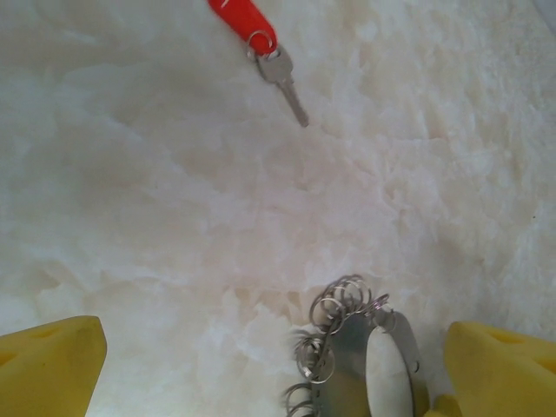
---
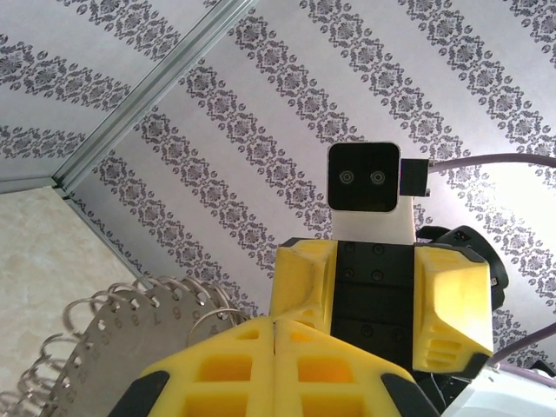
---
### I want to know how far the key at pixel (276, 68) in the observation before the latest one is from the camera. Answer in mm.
208 mm

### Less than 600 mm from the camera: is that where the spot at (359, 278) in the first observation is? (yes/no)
Yes

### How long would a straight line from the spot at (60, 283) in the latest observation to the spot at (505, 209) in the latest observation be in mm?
803 mm

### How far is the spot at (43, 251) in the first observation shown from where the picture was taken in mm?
143 mm

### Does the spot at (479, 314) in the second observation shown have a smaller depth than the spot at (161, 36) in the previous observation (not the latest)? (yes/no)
Yes

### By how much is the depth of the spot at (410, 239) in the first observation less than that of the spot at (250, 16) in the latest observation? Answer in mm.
369 mm

